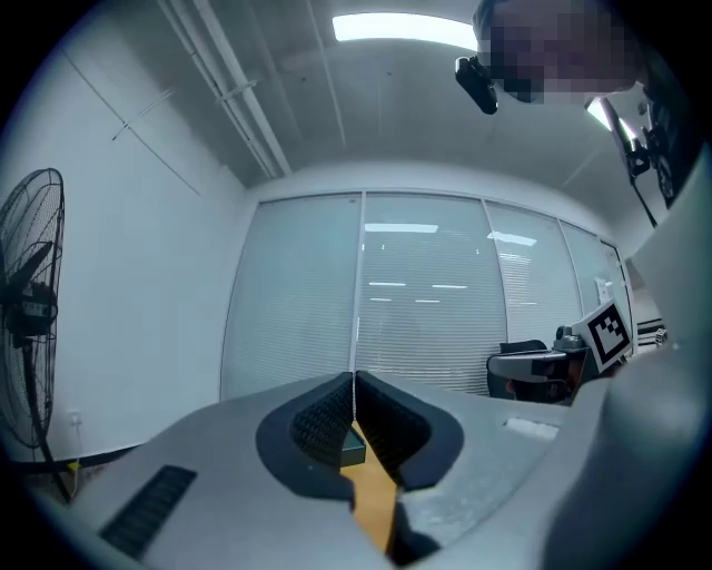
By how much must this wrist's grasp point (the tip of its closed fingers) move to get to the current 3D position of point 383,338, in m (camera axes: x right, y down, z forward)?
(0.184, 0.295, 0.952)

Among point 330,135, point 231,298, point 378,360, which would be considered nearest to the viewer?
point 378,360

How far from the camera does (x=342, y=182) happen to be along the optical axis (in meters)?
1.48

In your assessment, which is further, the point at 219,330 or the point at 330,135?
the point at 330,135

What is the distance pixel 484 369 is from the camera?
884 millimetres

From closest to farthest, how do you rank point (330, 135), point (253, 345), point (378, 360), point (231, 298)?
point (378, 360)
point (253, 345)
point (231, 298)
point (330, 135)

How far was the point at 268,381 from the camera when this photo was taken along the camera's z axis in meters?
1.06

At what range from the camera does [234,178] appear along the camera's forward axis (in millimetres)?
1474

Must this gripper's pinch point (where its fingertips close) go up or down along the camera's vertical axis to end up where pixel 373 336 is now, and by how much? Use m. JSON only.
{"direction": "down", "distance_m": 0.283}

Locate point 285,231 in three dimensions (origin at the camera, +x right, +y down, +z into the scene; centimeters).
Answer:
(-62.1, -49.8, 142.2)

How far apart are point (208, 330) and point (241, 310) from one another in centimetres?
34.6

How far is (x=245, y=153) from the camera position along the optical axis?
1560mm

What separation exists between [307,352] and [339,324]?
30.0 cm

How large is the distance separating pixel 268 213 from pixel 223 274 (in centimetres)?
75.2

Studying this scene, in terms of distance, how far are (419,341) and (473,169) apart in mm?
1819

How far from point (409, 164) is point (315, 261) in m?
1.37

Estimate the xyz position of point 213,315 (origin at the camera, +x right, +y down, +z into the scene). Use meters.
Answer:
(-1.209, 0.256, 1.187)

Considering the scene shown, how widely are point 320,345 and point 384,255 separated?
790 mm

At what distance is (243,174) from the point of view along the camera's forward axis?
158.8 cm

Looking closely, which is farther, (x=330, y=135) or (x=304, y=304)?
(x=330, y=135)

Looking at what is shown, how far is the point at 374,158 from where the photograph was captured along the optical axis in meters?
1.53

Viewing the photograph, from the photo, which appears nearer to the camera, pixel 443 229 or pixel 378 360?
pixel 378 360

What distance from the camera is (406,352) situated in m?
1.01

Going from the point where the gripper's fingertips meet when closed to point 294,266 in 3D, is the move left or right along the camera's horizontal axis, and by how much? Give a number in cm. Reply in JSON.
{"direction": "left", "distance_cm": 48.7}

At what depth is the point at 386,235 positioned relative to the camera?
1.27 metres

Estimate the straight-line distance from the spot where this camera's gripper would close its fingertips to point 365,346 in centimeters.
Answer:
101.7

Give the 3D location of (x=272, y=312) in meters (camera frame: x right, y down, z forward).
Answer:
(-0.632, 0.205, 1.216)
